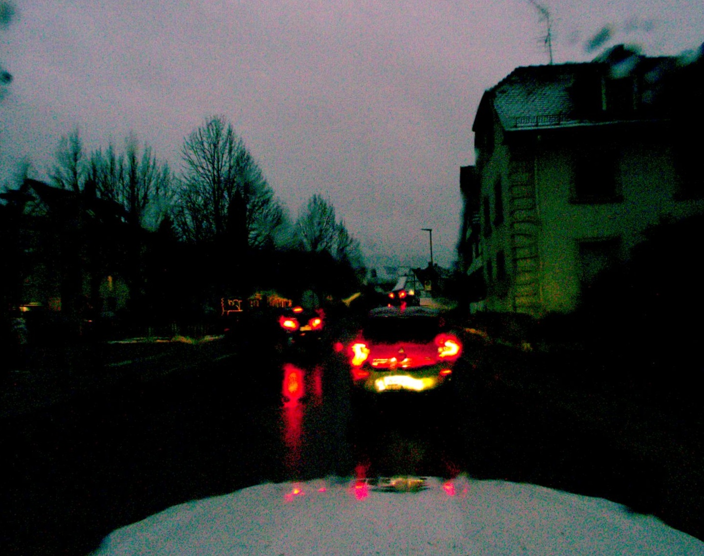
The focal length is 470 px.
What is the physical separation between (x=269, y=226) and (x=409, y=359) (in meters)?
21.0

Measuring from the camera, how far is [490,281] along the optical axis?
64.9 ft

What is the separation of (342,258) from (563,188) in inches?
1334

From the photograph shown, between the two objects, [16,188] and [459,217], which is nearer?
[16,188]

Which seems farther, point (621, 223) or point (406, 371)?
point (621, 223)

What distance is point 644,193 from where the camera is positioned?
1375 centimetres

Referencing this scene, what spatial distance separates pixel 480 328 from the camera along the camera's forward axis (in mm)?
17386

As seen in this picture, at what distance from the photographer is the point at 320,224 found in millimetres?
46843

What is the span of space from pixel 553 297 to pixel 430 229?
30.4ft

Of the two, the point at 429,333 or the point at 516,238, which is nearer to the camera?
the point at 429,333

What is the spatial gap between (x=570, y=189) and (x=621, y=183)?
1.48 meters

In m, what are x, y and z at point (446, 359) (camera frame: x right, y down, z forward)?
(1.32, 1.11, 6.37)

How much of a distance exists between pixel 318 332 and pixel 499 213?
324 inches

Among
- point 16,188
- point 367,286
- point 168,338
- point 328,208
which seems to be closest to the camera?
point 16,188

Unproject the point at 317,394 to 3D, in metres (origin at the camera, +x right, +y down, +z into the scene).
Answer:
(-0.55, 1.93, 7.84)

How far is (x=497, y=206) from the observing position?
57.3ft

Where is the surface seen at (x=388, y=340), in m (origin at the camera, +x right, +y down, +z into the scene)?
(0.52, 0.86, 6.46)

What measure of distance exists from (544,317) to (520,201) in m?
4.09

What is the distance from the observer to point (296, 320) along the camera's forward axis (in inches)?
560

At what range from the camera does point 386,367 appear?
634cm

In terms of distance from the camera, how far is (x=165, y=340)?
2008 centimetres

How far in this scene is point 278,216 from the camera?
27.1 metres

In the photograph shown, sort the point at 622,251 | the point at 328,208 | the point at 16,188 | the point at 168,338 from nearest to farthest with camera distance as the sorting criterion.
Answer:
the point at 16,188
the point at 622,251
the point at 168,338
the point at 328,208
